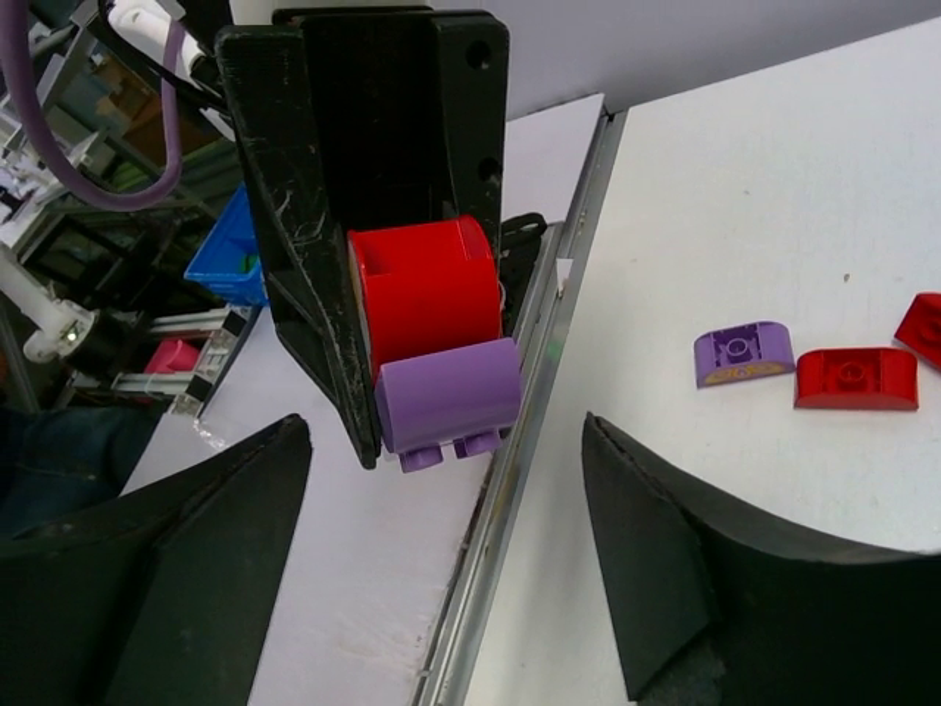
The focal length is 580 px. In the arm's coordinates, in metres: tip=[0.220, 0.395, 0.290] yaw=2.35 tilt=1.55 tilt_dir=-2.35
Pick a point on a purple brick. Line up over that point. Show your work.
Purple brick: pixel (449, 396)
Spot straight below the gripper: (446, 425)
Gap right in the picture ≈ 0.011 m
Gap up in the picture ≈ -0.002 m
Picture right, in the arm's axes = (cos(yaw), sin(yaw)) = (cos(2.35), sin(2.35)) = (-0.703, 0.711)
Picture up, in the arm's axes = (-sin(yaw), cos(yaw)) = (-0.711, -0.703)
Move = gap right × picture right + gap up × picture up = 0.011 × (-0.703, 0.711) + (-0.002) × (-0.711, -0.703) = (-0.006, 0.009) m
Target = tip + move = (0.220, 0.395) + (-0.006, 0.009) = (0.214, 0.404) m
Length of the move = √((-0.006)² + 0.009²) = 0.011 m
Lined up before moving (within 0.02 m)? 0.011 < 0.02, so yes
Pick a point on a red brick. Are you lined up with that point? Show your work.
Red brick: pixel (427, 293)
Spot straight below the gripper: (446, 425)
Gap right in the picture ≈ 0.011 m (as if seen from straight overhead; perspective puts the point's pixel left of the landing spot)
Gap up in the picture ≈ 0.020 m
Picture right, in the arm's axes = (cos(yaw), sin(yaw)) = (cos(2.35), sin(2.35)) = (-0.703, 0.711)
Picture up, in the arm's axes = (-sin(yaw), cos(yaw)) = (-0.711, -0.703)
Move = gap right × picture right + gap up × picture up = 0.011 × (-0.703, 0.711) + 0.020 × (-0.711, -0.703) = (-0.022, -0.006) m
Target = tip + move = (0.220, 0.395) + (-0.022, -0.006) = (0.198, 0.389) m
Length of the move = √((-0.022)² + (-0.006)²) = 0.023 m
Lined up (within 0.02 m)? 0.023 ≥ 0.02, so no
